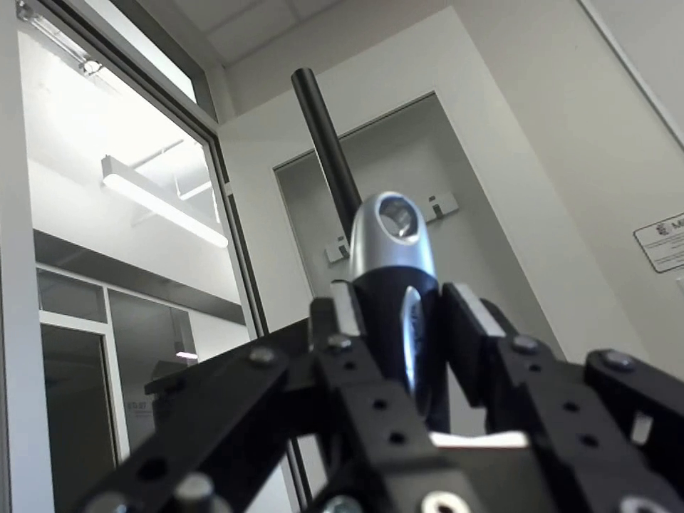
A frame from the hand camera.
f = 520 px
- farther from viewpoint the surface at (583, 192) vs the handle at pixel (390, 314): The surface at (583, 192)
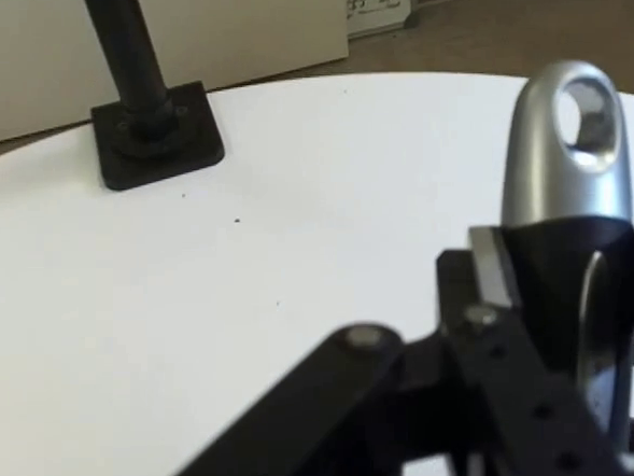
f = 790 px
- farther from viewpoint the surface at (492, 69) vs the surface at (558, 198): The surface at (492, 69)
